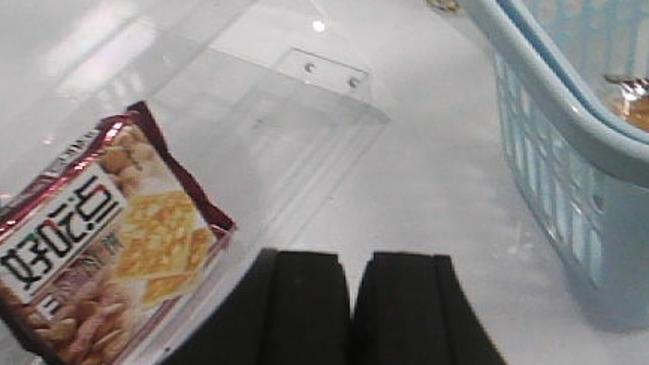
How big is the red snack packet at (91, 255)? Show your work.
True size ≈ 13.5 cm
Edge pixels: (12, 329), (184, 169)
Apparent size = sqrt((184 - 12)^2 + (329 - 169)^2) = 235 px
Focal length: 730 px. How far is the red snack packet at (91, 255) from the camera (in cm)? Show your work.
Distance from the camera = focal length * true size / apparent size = 730 * 13.5 / 235 = 41.9 cm
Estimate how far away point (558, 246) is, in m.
0.477
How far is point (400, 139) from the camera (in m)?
0.579
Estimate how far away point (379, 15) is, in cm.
69.5
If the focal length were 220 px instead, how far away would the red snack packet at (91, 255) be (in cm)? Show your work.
Distance from the camera = focal length * true size / apparent size = 220 * 13.5 / 235 = 12.6 cm
